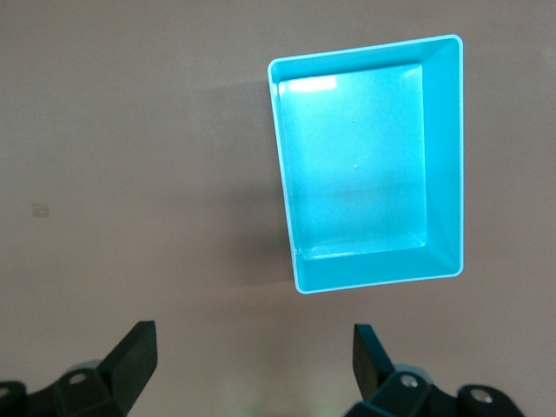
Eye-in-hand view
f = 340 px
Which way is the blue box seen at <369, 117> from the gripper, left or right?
right

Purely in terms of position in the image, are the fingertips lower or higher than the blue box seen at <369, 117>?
lower

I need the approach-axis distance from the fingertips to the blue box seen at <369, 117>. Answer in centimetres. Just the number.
37.4

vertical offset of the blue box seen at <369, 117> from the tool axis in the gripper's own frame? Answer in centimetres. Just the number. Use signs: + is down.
-16.0

